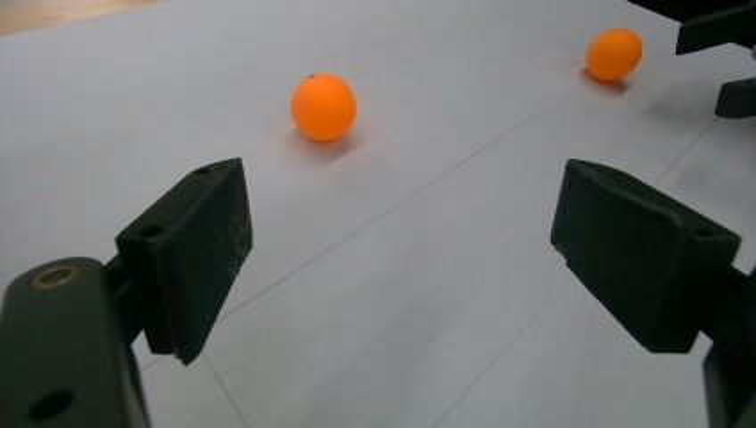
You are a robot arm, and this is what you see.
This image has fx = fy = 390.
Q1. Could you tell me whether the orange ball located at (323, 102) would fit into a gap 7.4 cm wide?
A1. yes

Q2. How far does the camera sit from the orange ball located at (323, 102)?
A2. approximately 22.2 cm

